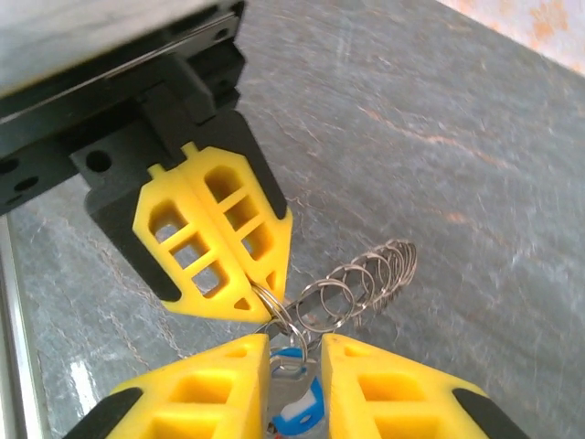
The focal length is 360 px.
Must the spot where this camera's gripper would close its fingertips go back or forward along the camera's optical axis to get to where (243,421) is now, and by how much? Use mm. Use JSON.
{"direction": "back", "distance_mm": 37}

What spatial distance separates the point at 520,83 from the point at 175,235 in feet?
1.76

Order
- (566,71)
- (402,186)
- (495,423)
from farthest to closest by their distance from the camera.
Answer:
(566,71) > (402,186) > (495,423)

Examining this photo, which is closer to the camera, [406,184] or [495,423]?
[495,423]

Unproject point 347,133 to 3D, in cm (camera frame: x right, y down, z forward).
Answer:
(5.9, -9.6, 41.1)

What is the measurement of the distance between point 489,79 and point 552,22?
0.469 feet

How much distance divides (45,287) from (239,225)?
0.853 ft

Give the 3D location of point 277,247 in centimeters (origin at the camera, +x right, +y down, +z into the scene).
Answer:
(-0.6, 1.1, 12.2)

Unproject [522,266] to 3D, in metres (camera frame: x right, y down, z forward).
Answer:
(0.197, 0.043, 0.308)

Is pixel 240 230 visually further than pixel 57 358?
No

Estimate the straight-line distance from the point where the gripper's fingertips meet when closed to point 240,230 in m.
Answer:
0.04

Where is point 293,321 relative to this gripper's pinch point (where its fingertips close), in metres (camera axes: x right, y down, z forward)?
(-0.001, 0.003, 0.037)

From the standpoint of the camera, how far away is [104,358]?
25.8 cm

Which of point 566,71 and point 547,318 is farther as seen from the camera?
point 566,71

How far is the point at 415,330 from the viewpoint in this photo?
0.896 ft

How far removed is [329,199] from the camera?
0.35m

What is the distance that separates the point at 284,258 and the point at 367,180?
25.9 centimetres

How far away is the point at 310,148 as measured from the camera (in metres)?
0.39

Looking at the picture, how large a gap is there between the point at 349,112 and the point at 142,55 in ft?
1.21

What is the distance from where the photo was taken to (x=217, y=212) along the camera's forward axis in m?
0.11

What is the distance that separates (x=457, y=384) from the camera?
6.6 centimetres

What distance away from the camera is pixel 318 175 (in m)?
0.37

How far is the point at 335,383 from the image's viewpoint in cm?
6.8

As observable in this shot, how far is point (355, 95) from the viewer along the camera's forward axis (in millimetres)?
455

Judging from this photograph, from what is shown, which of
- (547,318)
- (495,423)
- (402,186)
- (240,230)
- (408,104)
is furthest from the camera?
(408,104)

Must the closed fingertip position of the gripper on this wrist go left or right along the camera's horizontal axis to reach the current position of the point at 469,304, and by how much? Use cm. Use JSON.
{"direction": "right", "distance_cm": 13.9}

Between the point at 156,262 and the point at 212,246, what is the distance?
0.02 m
